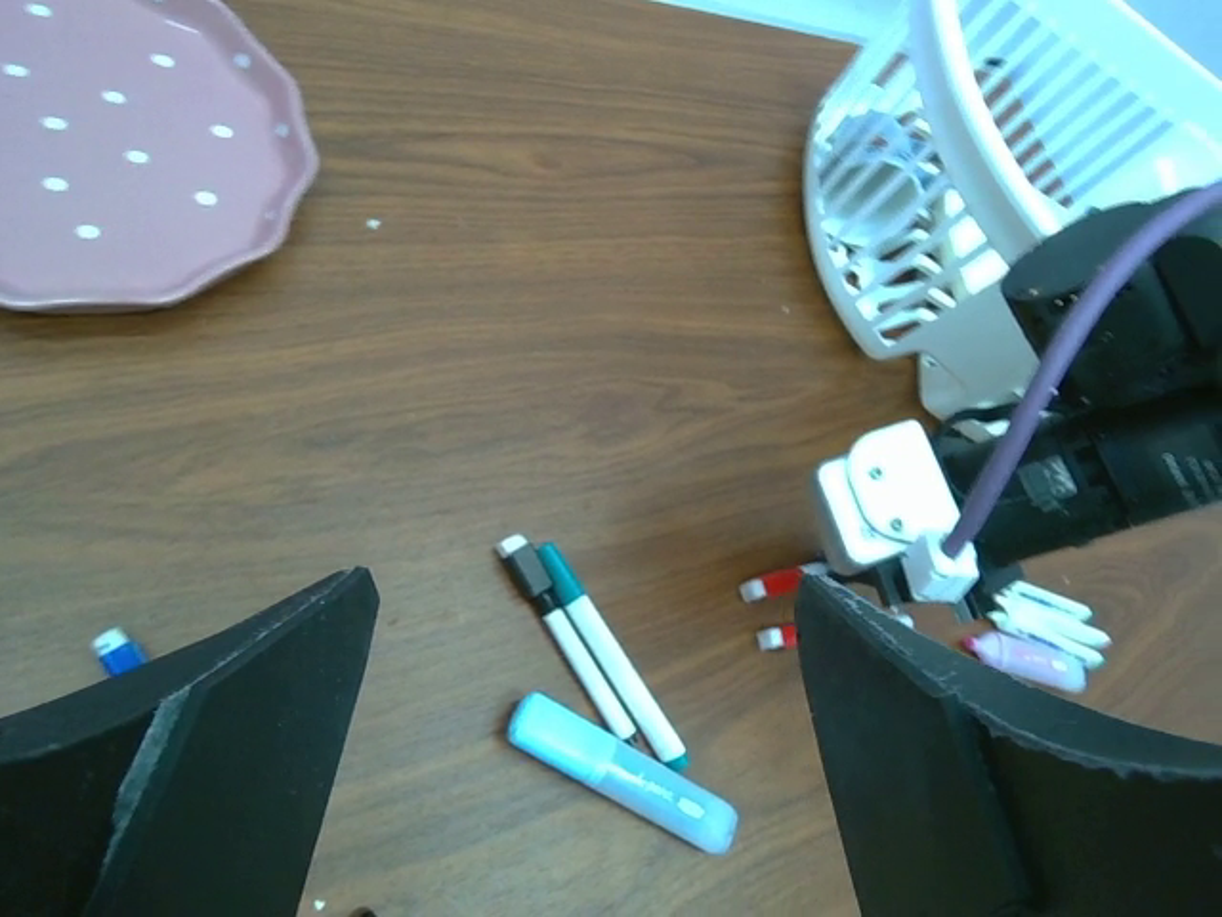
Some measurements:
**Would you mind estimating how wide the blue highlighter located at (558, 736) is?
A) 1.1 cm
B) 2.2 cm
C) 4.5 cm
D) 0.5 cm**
B

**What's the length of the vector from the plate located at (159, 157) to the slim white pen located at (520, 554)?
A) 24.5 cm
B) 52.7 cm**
A

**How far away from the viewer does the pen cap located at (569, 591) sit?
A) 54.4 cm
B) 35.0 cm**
B

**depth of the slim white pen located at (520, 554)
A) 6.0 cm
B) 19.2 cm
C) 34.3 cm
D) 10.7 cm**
C

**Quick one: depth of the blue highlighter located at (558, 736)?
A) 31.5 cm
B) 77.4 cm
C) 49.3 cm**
A

